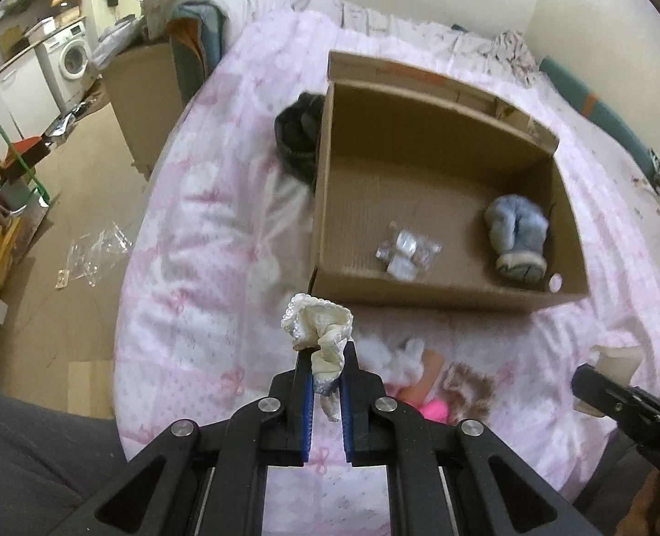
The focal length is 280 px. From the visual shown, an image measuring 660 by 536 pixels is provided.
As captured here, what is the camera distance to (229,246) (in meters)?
0.267

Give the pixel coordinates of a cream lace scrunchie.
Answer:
(319, 328)

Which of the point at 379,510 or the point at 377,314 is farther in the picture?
the point at 377,314

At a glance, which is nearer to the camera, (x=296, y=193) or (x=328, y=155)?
(x=328, y=155)

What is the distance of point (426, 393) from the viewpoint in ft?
0.710

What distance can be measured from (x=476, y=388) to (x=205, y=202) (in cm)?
33.9

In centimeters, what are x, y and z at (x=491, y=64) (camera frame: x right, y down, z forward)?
(74.0, -93.2, 88.4)

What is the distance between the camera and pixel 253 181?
318 millimetres

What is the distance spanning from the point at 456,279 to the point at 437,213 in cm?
8.3

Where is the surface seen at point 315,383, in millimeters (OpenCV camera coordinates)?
(-6, 44, 102)

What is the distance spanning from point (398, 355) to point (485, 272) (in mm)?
165

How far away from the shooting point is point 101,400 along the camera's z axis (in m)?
0.436

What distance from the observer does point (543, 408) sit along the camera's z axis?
21.1 centimetres

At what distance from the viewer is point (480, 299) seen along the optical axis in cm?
21.1

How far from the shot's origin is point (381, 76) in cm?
35.2

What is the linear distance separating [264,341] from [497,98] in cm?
50.3

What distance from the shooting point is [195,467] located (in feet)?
0.194

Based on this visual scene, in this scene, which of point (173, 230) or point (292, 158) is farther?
point (292, 158)
